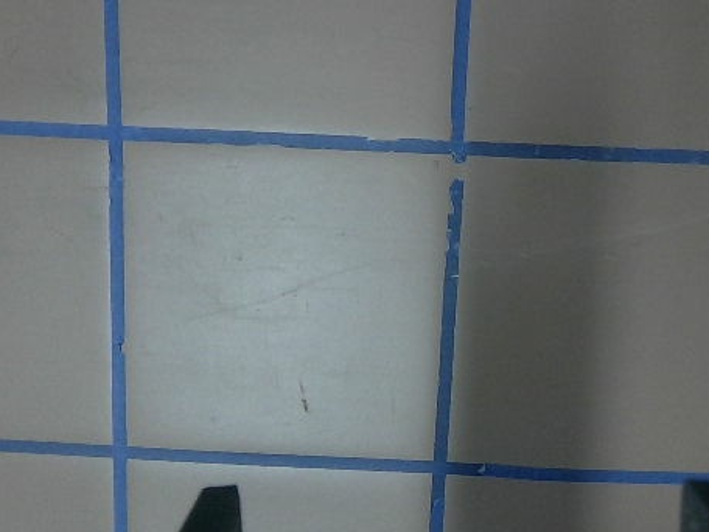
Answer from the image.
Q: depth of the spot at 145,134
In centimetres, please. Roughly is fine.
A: roughly 51 cm
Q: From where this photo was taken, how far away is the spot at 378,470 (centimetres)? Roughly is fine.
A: roughly 55 cm
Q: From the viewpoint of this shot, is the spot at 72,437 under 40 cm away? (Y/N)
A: N
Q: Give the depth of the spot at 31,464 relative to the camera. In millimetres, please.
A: roughly 573 mm
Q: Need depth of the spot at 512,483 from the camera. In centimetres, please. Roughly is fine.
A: roughly 54 cm
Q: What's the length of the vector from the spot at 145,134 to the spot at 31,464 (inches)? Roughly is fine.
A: roughly 11 in
